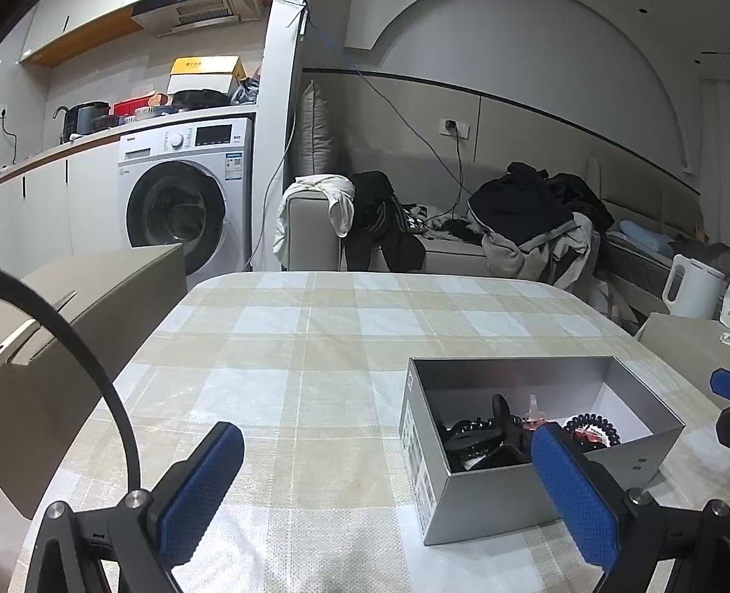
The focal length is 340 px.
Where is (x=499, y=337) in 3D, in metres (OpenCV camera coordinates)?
(0.165, 0.049, 0.392)

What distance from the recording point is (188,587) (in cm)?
10.5

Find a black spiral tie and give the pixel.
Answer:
(593, 430)

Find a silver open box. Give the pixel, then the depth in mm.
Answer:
(492, 499), 133 mm

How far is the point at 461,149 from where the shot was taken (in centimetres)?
180.2

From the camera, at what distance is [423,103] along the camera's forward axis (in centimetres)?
169.1

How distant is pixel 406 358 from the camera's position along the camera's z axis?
33.5cm

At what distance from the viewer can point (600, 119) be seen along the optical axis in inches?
69.33

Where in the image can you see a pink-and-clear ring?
(536, 422)

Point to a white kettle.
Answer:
(690, 285)

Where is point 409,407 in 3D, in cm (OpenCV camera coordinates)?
(2.8, 6.9, 20.2)

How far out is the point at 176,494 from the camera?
0.06m

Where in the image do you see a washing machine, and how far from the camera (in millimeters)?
(189,202), 1244 millimeters

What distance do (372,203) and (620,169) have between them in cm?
200.5

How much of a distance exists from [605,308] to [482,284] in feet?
4.30

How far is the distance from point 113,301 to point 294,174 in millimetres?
1159

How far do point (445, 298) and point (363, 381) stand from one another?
0.25m

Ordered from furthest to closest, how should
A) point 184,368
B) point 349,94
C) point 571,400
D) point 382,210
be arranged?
1. point 349,94
2. point 382,210
3. point 184,368
4. point 571,400

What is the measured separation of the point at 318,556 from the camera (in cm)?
13.8

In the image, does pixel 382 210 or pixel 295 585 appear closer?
pixel 295 585

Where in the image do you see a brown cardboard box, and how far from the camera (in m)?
(116, 307), 0.351 m

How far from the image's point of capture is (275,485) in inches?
7.17

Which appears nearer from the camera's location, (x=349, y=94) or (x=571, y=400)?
(x=571, y=400)
